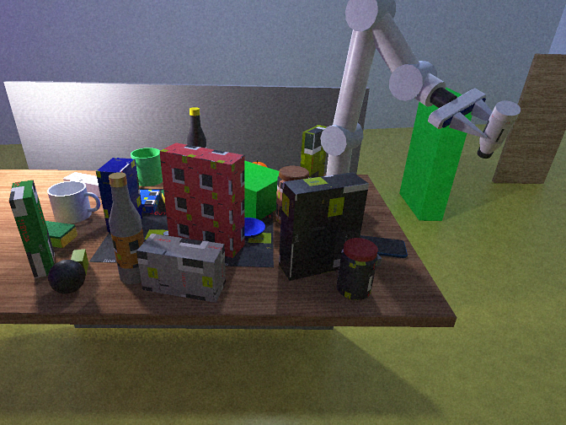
Tell me the distance from the camera to the surface at (409, 401). Measure in cm. Format: JSON
Answer:
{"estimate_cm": 162}
The jar located at (357, 268) is how far from the camera? Measure in cm. Format: JSON
Answer:
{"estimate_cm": 74}
is the box located at (32, 227) behind the mug located at (72, 203) depth-wise
Format: JSON
Answer:
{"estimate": false}
